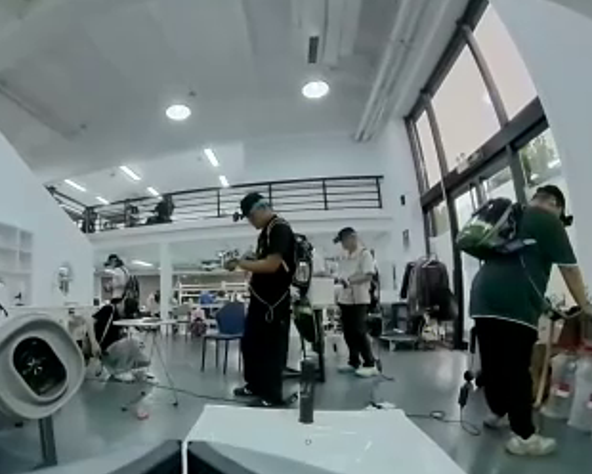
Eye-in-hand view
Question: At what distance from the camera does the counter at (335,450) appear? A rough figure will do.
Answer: 0.6 metres.

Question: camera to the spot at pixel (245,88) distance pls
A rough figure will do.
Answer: 6.1 metres.

